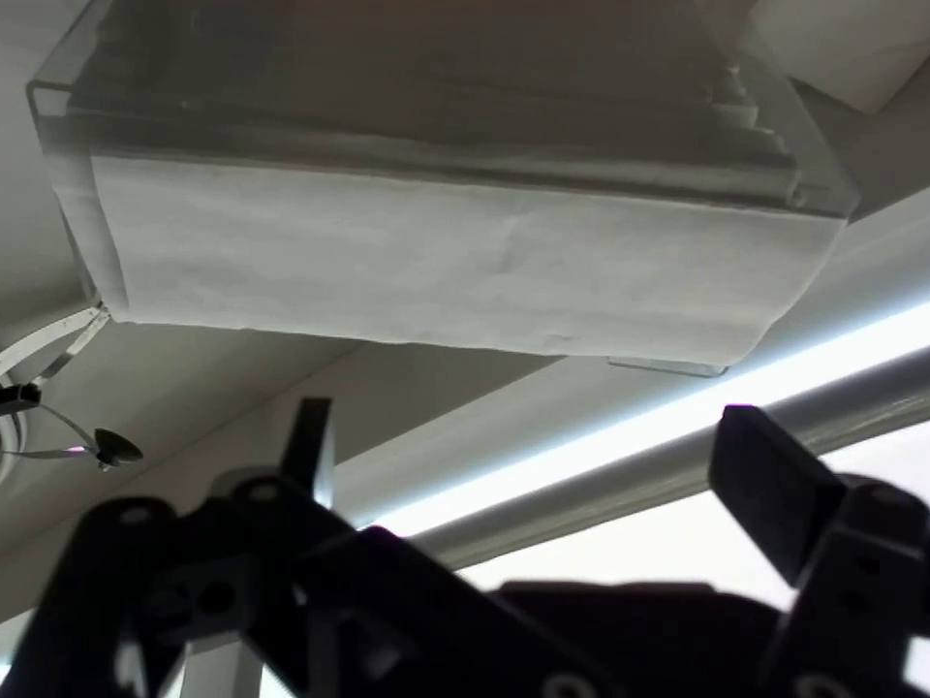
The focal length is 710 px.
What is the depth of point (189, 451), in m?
0.686
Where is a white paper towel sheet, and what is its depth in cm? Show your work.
Position in the image: (264, 248)
Endpoints: (73, 234), (800, 292)
Apparent size = √((800 − 73)² + (292 − 234)²) = 729 px
Real size ≈ 24.9 cm
Depth = focal length × real size ÷ apparent size = 710 × 24.9 ÷ 729 = 24.3 cm
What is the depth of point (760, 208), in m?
0.224
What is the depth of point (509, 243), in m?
0.235
